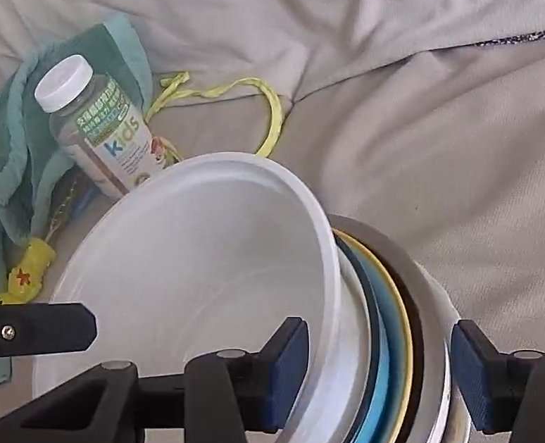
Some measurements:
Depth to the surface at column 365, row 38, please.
48.4 cm
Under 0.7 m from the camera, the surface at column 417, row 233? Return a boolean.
true
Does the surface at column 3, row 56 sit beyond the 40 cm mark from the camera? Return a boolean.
true
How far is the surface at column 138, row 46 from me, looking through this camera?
60.9 cm
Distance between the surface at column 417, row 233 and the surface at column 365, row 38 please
25.1 cm
